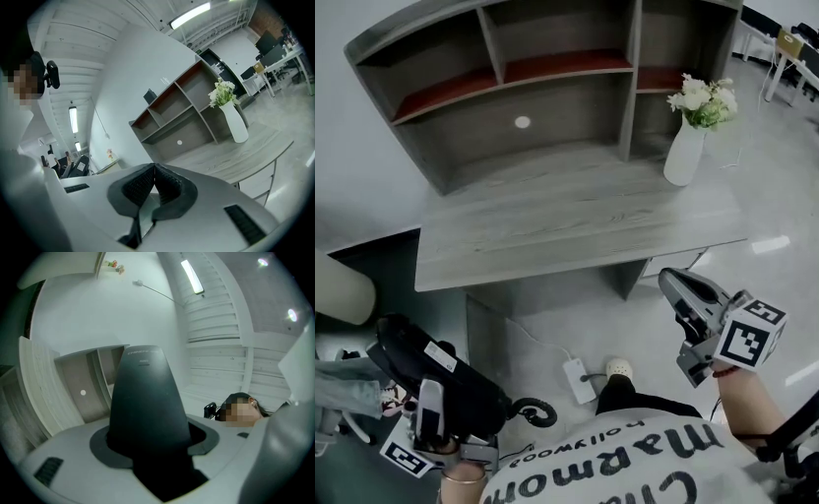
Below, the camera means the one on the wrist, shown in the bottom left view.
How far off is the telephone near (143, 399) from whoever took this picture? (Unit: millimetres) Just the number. 79
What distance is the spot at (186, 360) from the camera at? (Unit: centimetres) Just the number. 156.8
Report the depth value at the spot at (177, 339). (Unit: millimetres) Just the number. 1267
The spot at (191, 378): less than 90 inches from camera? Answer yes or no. Yes
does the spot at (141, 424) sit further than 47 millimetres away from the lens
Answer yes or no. Yes
